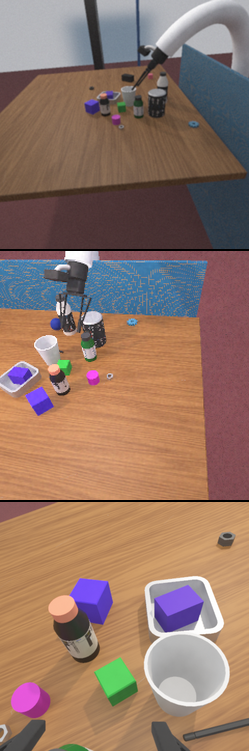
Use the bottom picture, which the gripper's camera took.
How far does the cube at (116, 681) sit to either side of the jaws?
right by 1.2cm
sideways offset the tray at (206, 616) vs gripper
right by 14.6cm
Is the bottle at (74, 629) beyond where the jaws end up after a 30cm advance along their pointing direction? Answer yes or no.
no
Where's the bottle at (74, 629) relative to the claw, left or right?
left
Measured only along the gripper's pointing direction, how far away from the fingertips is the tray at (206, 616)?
17.8cm
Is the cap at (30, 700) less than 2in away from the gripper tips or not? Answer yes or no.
no
